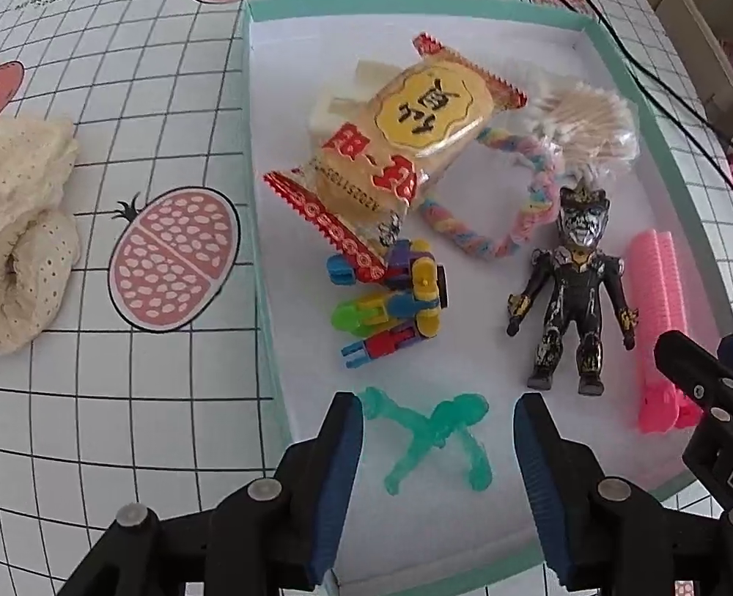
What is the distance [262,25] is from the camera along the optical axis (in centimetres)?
21.8

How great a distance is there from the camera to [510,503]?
175 millimetres

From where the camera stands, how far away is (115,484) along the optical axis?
16.1 centimetres

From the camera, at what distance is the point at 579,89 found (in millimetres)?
214

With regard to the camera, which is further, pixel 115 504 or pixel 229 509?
pixel 115 504

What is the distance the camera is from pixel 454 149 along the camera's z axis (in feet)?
0.520

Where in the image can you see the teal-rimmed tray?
(264, 255)

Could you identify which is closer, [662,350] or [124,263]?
[662,350]

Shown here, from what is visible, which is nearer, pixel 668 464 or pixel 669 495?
pixel 669 495

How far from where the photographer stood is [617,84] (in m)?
0.234

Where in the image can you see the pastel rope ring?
(510, 204)

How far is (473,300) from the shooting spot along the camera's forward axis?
19.9 centimetres

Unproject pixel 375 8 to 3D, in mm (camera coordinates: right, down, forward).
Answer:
(-1, -168, 224)

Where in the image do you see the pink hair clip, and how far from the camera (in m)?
(656, 300), 0.188 m

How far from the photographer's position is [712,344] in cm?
19.6

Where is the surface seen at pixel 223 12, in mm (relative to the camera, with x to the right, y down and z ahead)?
(-100, -181, 238)

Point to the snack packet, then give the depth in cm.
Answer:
(393, 146), 15.1 cm

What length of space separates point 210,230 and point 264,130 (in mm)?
58

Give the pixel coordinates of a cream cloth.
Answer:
[9,234]

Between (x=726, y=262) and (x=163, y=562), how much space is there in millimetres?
331

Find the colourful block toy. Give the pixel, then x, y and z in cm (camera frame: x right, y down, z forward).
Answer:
(389, 303), at (0.8, 0.2, 15.9)

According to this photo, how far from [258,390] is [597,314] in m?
0.146
